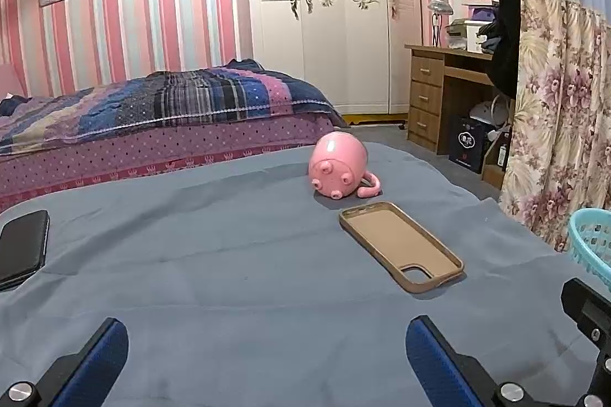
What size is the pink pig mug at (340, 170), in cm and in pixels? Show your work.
Real span ~ 8.7 cm
Edge pixels: (325, 135), (350, 194)
Span in pixels = sqrt((350 - 325)**2 + (194 - 135)**2) = 64 px
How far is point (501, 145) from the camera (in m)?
1.603
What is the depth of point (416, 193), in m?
0.436
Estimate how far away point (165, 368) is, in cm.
22.5
